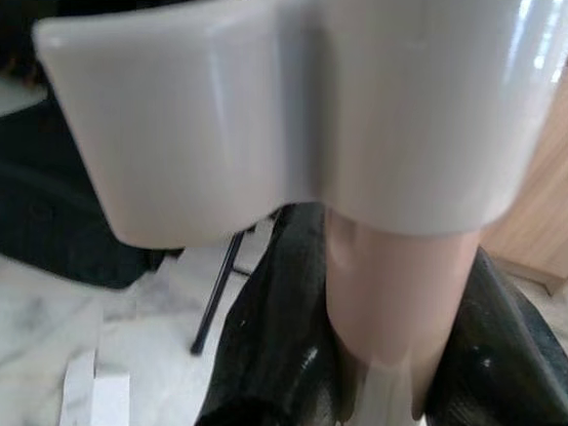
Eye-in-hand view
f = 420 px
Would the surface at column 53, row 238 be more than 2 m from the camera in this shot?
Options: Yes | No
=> No
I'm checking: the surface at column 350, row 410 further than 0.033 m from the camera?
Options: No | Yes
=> Yes
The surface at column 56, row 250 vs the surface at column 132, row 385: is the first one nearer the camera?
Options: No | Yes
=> No
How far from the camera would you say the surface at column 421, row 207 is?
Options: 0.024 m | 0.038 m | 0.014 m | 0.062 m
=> 0.062 m
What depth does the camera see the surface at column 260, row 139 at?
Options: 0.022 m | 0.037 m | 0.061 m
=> 0.061 m
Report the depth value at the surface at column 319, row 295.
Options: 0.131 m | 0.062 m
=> 0.062 m
